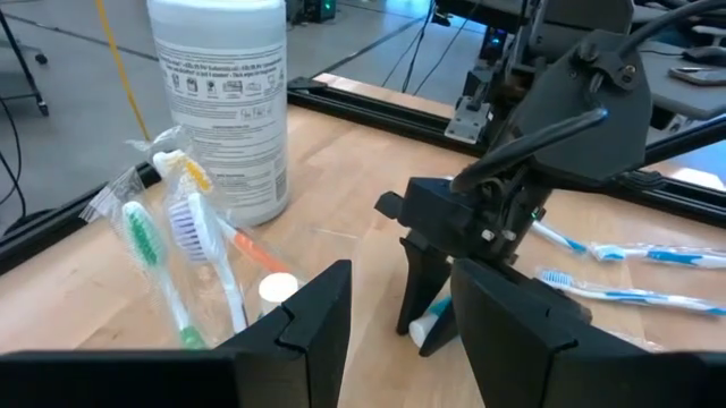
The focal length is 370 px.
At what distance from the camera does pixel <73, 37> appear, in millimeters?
Around 3243 mm.
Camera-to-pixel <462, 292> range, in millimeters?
The depth is 95 mm.
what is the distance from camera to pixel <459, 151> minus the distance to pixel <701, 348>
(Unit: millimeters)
239 mm more distance.
